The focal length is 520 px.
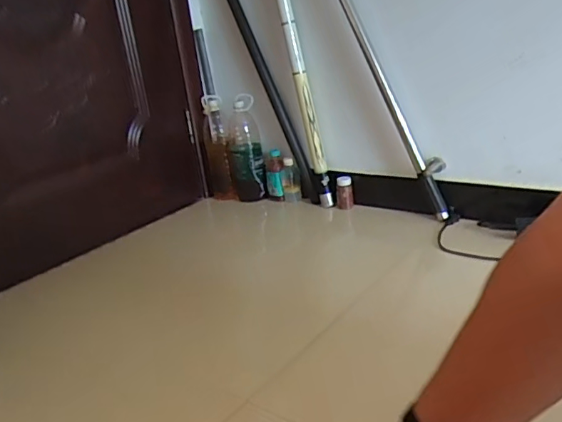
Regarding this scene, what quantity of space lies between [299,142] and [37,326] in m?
0.868

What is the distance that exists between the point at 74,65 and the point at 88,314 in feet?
2.080

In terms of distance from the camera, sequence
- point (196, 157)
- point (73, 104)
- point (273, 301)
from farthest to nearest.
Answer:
point (196, 157) > point (273, 301) > point (73, 104)

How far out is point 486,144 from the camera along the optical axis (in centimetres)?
116.3

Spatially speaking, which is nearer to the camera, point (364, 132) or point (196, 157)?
point (364, 132)

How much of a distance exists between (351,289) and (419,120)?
499 mm

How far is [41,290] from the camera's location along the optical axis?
50.69 inches

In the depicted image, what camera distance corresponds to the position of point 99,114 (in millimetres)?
1408

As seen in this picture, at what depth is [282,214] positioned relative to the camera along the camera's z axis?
5.149 feet

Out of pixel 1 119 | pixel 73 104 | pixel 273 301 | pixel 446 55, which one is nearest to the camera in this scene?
pixel 446 55

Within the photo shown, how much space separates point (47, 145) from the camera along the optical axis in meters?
1.314

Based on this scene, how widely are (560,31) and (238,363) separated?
104.9 cm

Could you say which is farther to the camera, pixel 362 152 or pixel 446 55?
pixel 362 152

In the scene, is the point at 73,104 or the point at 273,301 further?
the point at 273,301

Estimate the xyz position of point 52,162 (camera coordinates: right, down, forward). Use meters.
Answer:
(-0.585, -0.125, 1.333)

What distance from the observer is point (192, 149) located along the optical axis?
5.439 ft

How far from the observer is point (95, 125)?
1.407 meters

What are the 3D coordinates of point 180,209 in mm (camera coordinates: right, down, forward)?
(-316, -6, 1642)

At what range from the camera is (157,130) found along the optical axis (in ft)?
5.139

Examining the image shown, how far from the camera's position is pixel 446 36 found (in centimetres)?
77.6

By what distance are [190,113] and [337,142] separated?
0.509m

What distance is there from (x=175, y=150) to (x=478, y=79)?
0.977 metres

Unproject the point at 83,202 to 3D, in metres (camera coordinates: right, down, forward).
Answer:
(-0.540, -0.022, 1.428)
